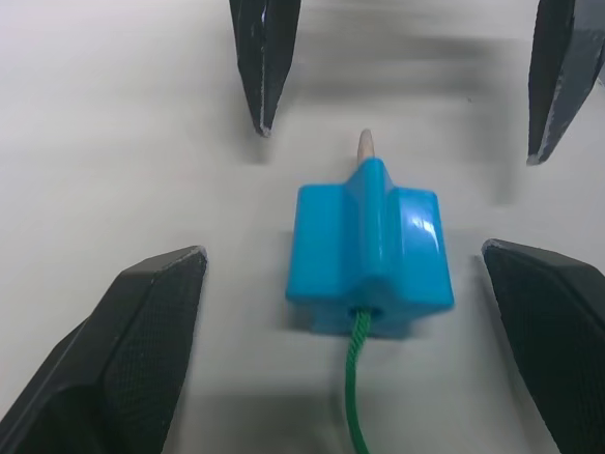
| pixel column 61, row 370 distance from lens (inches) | 2 |
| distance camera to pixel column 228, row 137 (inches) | 5 |
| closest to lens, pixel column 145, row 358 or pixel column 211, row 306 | pixel column 145, row 358 |
